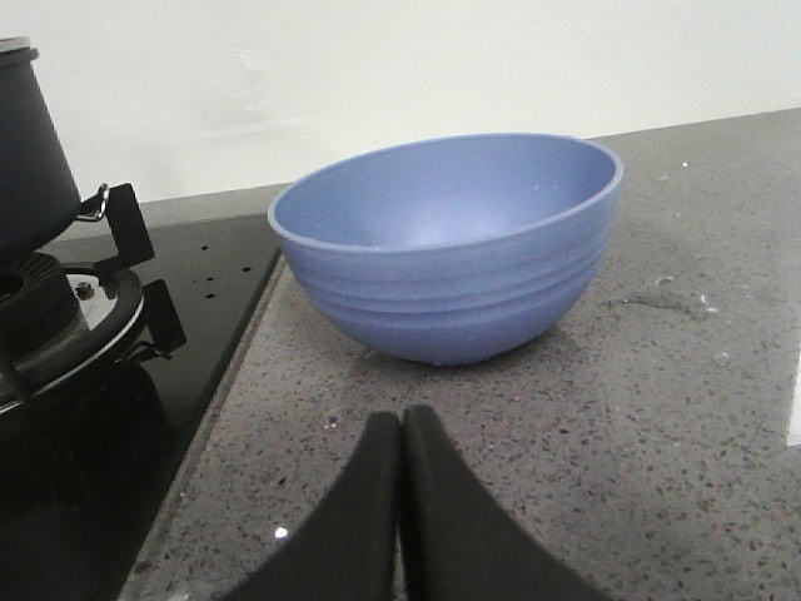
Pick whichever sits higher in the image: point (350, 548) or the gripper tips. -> The gripper tips.
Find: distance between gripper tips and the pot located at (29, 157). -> Around 10.0 in.
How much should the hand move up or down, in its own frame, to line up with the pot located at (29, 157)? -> Up by 1.1 in.
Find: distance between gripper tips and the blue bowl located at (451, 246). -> Around 3.9 in.
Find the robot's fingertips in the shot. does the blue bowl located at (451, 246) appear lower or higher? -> Higher.
